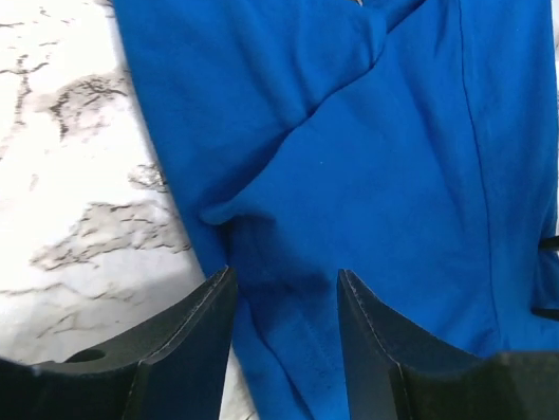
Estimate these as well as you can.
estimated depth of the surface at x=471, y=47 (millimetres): 212
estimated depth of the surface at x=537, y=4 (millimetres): 223
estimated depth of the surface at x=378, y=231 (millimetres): 196
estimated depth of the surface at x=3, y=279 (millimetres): 136
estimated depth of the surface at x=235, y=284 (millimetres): 142
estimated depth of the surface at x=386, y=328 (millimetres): 88
